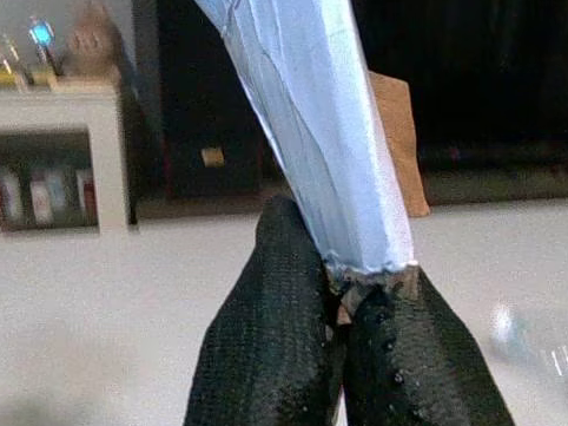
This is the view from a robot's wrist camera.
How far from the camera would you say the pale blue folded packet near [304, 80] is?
6.9 centimetres or so.

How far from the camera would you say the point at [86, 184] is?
111.0 centimetres or so.

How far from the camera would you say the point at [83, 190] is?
111.3 centimetres or so.

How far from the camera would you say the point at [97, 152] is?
103.4 centimetres or so.

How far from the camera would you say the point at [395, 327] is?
6.1 centimetres or so.

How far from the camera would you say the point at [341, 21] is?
6.3 centimetres or so.

